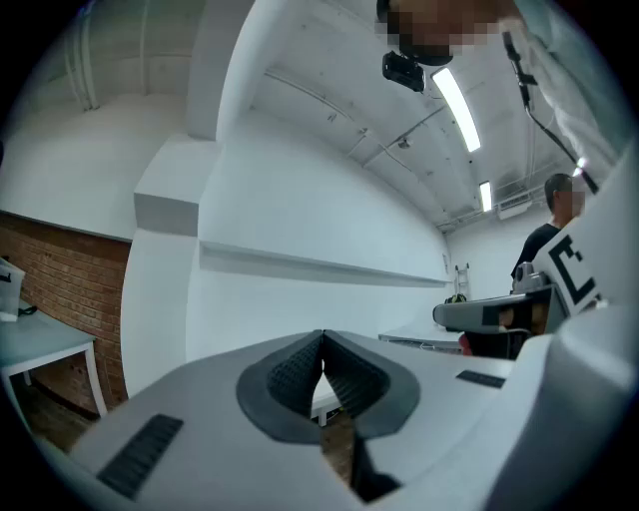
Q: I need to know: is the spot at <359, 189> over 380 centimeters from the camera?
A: No
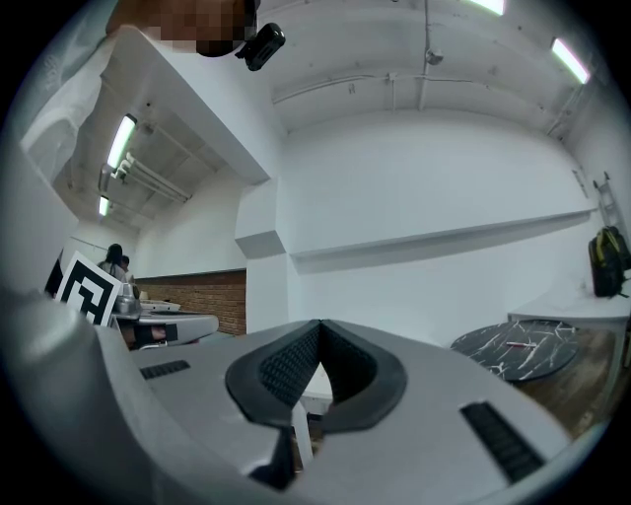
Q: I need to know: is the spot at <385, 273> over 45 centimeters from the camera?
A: Yes
